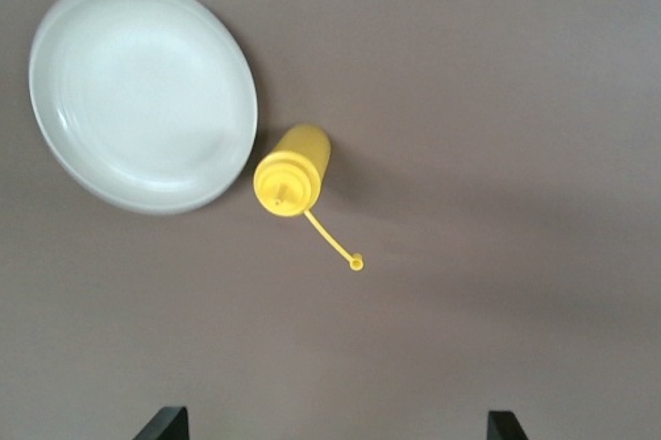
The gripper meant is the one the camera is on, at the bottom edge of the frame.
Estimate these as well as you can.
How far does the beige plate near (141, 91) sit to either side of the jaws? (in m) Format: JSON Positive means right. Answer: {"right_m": -0.196}
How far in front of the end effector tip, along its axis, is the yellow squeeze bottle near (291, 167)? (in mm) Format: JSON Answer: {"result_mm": 181}
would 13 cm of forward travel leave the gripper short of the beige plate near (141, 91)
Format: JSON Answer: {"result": true}
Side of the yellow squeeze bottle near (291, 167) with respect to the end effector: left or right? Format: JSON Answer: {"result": "left"}
